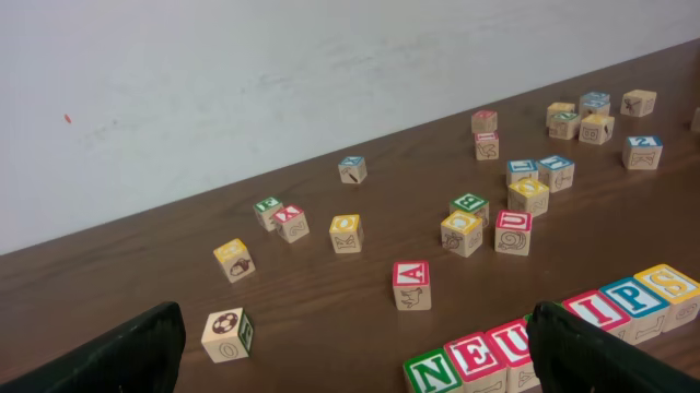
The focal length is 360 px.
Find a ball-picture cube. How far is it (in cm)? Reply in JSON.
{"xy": [232, 254], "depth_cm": 37.2}
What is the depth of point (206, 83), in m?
0.523
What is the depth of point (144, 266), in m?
0.438
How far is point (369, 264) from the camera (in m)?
0.365
